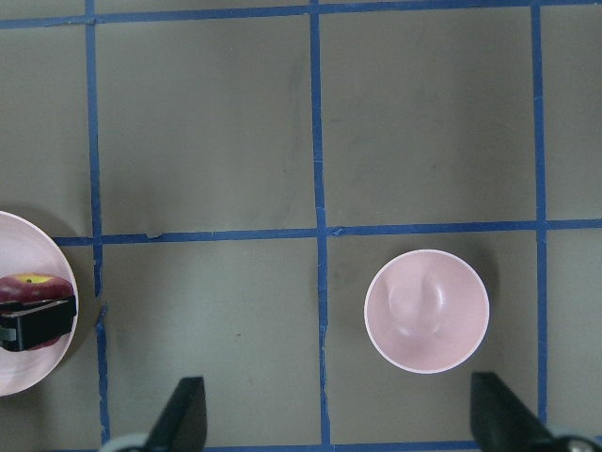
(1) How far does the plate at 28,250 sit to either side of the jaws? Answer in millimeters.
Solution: 309 mm to the left
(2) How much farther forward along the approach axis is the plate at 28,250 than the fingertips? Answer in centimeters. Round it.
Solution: 31 cm
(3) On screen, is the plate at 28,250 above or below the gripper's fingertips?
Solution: above
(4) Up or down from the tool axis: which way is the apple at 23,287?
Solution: down
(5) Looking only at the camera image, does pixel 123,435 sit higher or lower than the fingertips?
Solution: lower
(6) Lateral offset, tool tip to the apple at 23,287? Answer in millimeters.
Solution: 275 mm to the left
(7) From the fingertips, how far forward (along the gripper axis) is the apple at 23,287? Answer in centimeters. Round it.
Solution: 24 cm
